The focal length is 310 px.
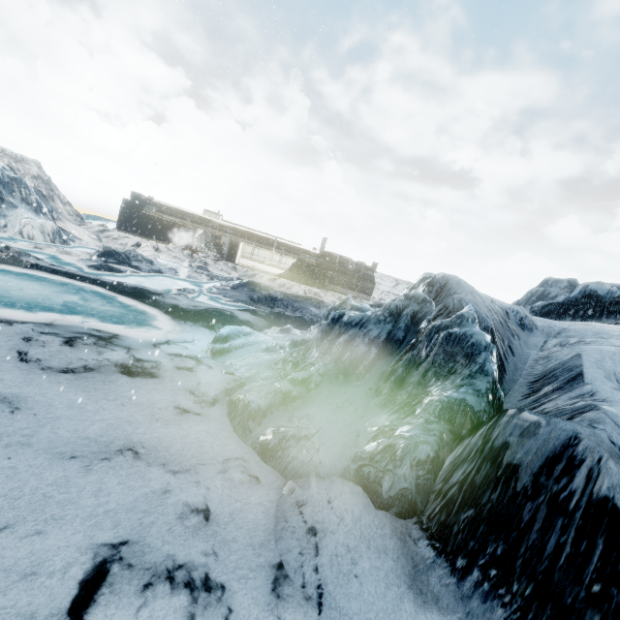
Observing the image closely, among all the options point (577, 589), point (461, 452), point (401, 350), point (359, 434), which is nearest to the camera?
point (577, 589)

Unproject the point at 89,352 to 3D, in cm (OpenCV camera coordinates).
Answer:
(-599, 114, 842)

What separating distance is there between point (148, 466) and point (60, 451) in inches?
56.6

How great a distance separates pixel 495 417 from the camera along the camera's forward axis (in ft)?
15.3

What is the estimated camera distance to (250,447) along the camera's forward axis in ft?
22.6

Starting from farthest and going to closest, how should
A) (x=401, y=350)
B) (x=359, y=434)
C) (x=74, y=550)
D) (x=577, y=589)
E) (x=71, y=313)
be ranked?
(x=71, y=313), (x=401, y=350), (x=359, y=434), (x=74, y=550), (x=577, y=589)

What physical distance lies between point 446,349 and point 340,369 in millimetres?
2608

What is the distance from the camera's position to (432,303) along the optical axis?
9.03m

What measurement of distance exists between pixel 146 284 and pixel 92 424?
1630cm

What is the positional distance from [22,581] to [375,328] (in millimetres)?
7497

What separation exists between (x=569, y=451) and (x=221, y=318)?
44.2 ft

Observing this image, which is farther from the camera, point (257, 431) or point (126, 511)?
point (257, 431)

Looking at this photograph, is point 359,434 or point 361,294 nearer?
point 359,434

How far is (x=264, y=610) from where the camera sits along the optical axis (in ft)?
12.4

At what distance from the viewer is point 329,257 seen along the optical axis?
4222cm

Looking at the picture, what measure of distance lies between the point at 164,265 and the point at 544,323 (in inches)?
1075

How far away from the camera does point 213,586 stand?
3.85 metres

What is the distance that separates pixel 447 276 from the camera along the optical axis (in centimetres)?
1018

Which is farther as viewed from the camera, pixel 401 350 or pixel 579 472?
pixel 401 350

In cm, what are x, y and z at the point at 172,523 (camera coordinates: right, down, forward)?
(-200, 312, 453)

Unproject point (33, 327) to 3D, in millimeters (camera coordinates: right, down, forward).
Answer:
(-8051, 522, 9023)

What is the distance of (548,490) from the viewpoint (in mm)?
3854

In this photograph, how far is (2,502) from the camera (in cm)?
417
